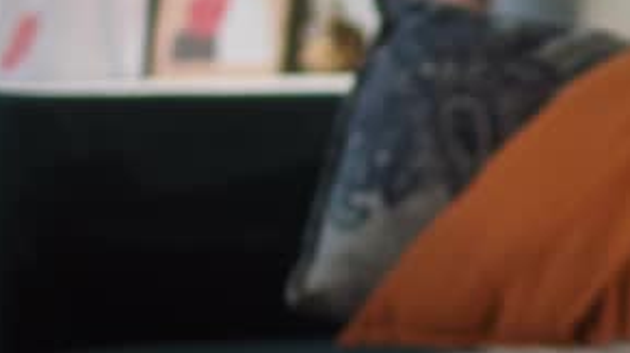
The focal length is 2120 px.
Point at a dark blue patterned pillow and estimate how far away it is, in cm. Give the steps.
Position in the image: (425, 133)
Edge pixels: (291, 302), (516, 24)
Apparent size = sqrt((516 - 291)^2 + (302 - 24)^2) = 358 px
Actual size: about 36.5 cm
Distance = focal length * actual size / apparent size = 2120 * 36.5 / 358 = 216.1 cm
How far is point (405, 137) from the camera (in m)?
2.157
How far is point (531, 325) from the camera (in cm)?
189.0
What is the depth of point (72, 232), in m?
2.203
